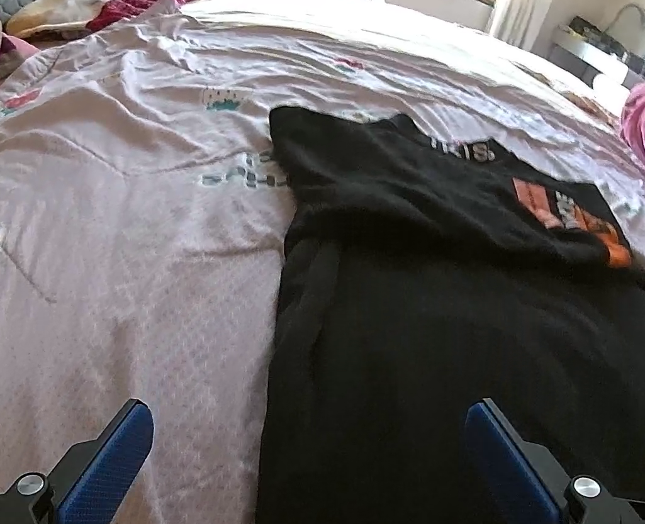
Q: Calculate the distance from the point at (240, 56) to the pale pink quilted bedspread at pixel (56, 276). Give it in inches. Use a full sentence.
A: The distance from the point at (240, 56) to the pale pink quilted bedspread at pixel (56, 276) is 18.1 in.
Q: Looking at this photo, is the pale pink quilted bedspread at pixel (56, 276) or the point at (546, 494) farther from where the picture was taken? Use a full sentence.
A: Of the two, the pale pink quilted bedspread at pixel (56, 276) and the point at (546, 494), the farther is the pale pink quilted bedspread at pixel (56, 276).
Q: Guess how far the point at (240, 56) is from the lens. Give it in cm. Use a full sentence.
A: Looking through the camera, the point at (240, 56) is about 51.8 cm away.
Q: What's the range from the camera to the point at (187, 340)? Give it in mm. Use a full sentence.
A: The point at (187, 340) appears at a camera distance of 175 mm.
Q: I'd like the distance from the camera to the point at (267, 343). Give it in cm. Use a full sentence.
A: From where the picture was taken, the point at (267, 343) is about 18.5 cm away.
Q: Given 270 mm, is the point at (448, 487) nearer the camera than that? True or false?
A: true
